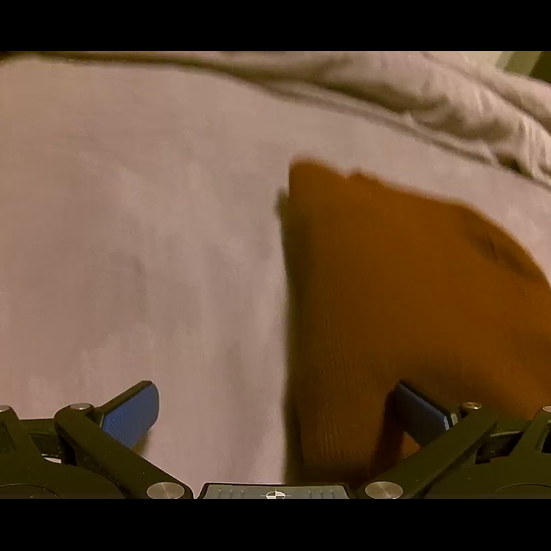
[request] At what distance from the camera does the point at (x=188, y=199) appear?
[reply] That's 28.0 cm.
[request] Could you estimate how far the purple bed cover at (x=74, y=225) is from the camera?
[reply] About 23.3 cm from the camera.
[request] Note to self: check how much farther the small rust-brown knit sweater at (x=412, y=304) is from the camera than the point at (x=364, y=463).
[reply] Roughly 4.6 cm farther from the camera.
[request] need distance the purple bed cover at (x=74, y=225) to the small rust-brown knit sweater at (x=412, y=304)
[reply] Best guess: 22.3 cm.
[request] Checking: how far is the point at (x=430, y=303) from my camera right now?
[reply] 18.4 cm, roughly.
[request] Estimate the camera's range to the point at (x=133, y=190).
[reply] Estimated at 27.1 cm.
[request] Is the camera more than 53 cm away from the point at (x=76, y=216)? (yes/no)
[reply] No
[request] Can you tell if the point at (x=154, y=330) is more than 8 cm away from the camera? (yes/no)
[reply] Yes
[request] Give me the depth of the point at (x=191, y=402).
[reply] Depth: 17.4 cm.
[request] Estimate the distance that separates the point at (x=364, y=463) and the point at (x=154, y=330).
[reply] Roughly 13.0 cm.
